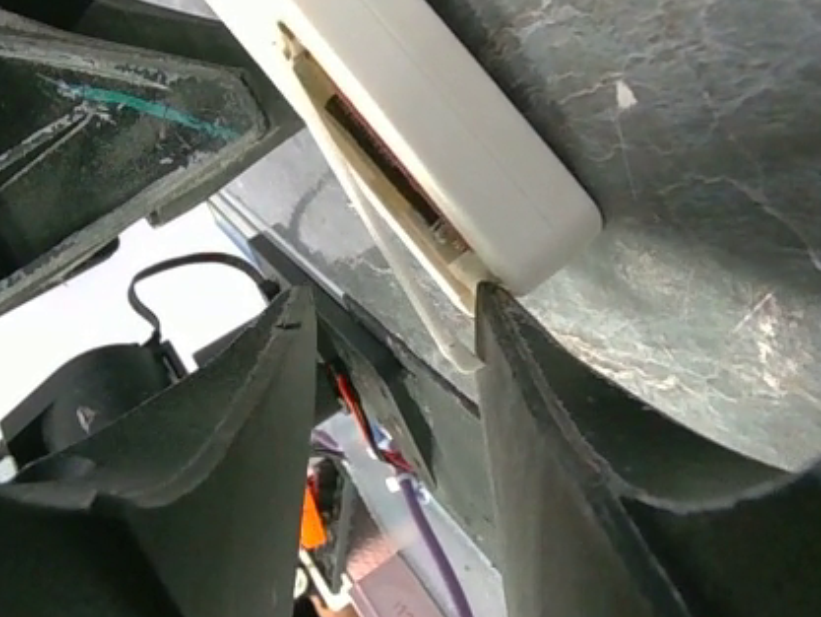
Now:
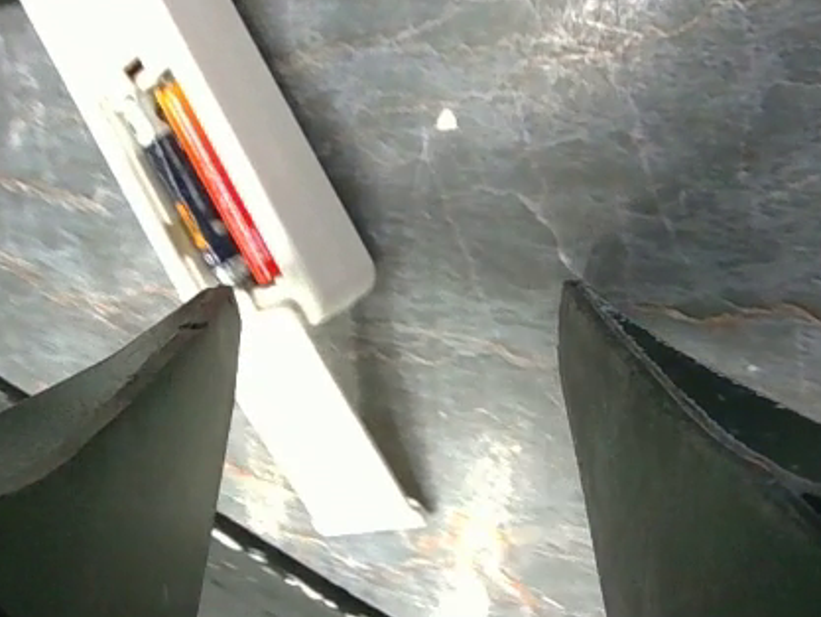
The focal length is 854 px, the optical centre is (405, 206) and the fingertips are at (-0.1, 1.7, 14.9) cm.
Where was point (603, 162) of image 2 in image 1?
[809, 117]
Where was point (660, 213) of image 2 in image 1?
out of view
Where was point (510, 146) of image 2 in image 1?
[698, 116]
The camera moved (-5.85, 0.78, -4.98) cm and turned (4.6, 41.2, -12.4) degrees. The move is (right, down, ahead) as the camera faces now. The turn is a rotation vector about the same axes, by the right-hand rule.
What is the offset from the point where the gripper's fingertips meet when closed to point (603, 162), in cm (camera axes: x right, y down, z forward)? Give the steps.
In image 1: (809, 117)
Lens distortion: small
Corrected for the turn = (809, 117) rotated by (-4.6, -41.2, 12.4) degrees = (168, 208)
Parallax in x = 168 − 603 = -435 px
Pixels from centre = 168 − 405 = -237 px
Depth = (focal length × move right − pixels from centre × move ahead) ÷ parallax = (854 × (-5.85) − (-237) × (-4.98)) ÷ (-435) = (-4995.9 − 1180.26) ÷ (-435) = -6176.16 ÷ (-435) = 14.2 cm
Right of the camera = (x − centre x) × depth ÷ focal length = (603 − 405) × 14.2 ÷ 854 = 3.3 cm
Down from the camera = (y − centre y) × depth ÷ focal length = (162 − 206) × 14.2 ÷ 854 = -0.7 cm
From the fingertips = (right, down, depth) − fingertips = (3.3, -0.7, 14.2) − (-0.1, 1.7, 14.9) = (3.4, -2.4, -0.7) cm
Between the fingers? no
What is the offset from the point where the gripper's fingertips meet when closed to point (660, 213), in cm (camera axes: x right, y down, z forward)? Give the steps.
In image 1: out of view, so can't triangulate
Depth by eye ≈ 14.0 cm
Right of the camera = (x − centre x) × depth ÷ focal length = (660 − 405) × 14.0 ÷ 854 = 4.2 cm
Down from the camera = (y − centre y) × depth ÷ focal length = (213 − 206) × 14.0 ÷ 854 = 0.1 cm
From the fingertips = (right, down, depth) − fingertips = (4.2, 0.1, 14.0) − (-0.1, 1.7, 14.9) = (4.3, -1.6, -0.9) cm
Between the fingers? maybe
